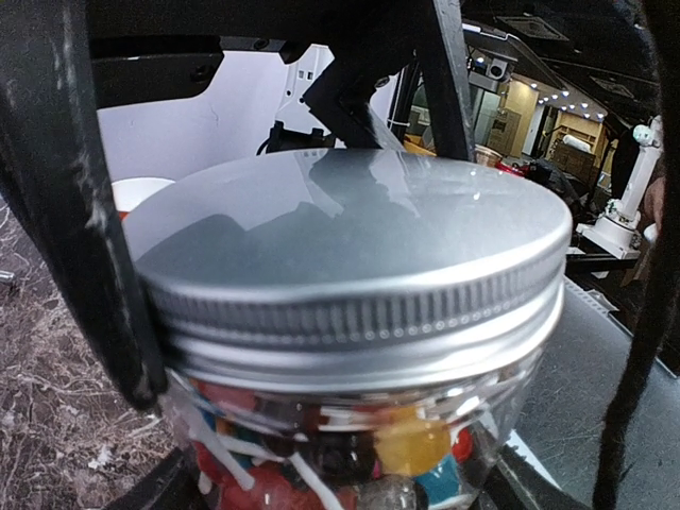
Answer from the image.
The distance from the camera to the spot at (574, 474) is 21 centimeters.
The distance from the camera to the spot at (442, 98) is 9 centimeters.
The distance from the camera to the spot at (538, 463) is 22 centimeters.
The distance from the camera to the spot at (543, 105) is 371 centimeters.
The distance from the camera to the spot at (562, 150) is 377 centimeters.
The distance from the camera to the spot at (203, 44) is 9 centimeters.
